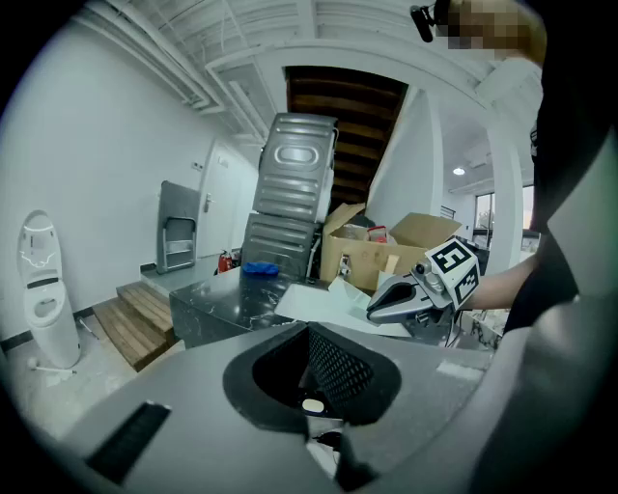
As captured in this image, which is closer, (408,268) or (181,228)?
(408,268)

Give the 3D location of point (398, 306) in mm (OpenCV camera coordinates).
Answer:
(145, 95, 205)

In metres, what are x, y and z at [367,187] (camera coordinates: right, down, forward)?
(0.940, -0.963, 2.142)

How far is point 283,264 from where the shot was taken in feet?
3.43

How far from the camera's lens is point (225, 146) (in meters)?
2.16

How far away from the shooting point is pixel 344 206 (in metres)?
1.15

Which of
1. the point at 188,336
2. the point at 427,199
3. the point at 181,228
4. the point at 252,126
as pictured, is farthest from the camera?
the point at 252,126

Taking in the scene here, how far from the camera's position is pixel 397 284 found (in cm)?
24.1

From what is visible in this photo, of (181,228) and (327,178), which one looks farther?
(181,228)

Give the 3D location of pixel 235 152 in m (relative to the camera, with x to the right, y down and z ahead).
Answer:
(-1.488, -1.931, 2.474)

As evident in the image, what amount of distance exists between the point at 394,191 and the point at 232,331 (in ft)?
6.23

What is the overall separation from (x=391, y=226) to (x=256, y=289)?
1.54 m

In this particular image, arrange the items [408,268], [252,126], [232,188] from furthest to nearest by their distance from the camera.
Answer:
[232,188] > [252,126] > [408,268]

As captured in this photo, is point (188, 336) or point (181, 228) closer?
point (188, 336)

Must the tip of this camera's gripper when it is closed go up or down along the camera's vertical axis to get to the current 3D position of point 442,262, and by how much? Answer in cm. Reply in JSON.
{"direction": "up", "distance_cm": 2.9}

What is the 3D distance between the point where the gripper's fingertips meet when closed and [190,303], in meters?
0.38

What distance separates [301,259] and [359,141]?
1.75 meters

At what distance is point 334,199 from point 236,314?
105.47 inches

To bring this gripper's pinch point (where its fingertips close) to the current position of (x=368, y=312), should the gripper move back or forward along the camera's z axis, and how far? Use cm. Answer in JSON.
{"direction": "forward", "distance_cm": 11.8}

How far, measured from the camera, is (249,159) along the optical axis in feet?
9.93

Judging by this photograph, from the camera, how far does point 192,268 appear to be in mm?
1785

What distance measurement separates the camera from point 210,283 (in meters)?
0.44

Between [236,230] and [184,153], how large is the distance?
2017 mm

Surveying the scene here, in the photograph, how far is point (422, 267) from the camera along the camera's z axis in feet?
0.69

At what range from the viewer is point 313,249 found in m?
1.02

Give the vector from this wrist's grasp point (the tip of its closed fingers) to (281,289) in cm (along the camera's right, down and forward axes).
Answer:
(-11.1, 10.7, 42.8)

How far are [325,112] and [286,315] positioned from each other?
2136mm
